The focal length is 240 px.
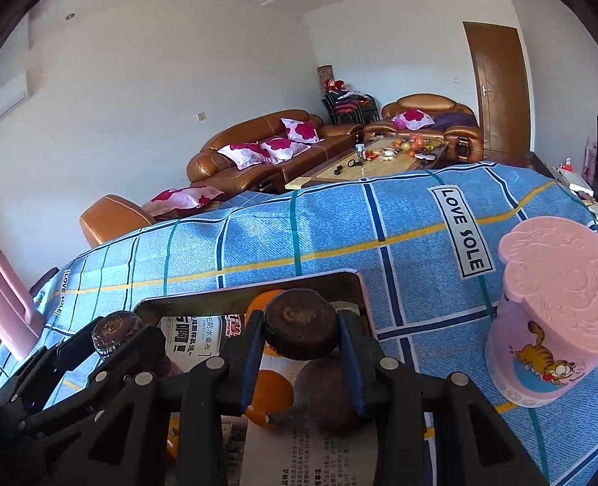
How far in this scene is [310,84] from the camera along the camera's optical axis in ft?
11.116

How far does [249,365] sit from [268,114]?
318.8cm

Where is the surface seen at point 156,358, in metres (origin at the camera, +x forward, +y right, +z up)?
(0.109, -0.081, -0.064)

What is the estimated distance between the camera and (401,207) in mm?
207

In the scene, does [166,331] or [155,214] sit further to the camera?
[155,214]

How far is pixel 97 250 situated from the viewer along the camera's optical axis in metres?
0.315

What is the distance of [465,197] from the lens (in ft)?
0.642

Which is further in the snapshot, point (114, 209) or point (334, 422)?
point (114, 209)

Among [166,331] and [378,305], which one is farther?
[166,331]

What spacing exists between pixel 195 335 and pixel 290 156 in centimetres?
229.1

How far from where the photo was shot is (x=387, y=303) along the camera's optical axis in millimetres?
178

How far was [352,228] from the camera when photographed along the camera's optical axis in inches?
8.45

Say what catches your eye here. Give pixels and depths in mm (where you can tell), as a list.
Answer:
- brown fruit [326,393]: 99 mm
- tray [257,286]: 173 mm
- pink lidded cup [550,317]

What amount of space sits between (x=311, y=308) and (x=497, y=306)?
0.158 metres

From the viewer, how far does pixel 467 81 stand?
232.0 cm

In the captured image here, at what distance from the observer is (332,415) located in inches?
3.68

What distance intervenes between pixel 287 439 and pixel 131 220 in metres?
1.155

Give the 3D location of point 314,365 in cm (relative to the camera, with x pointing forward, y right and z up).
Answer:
(11.2, 0.8, -6.2)
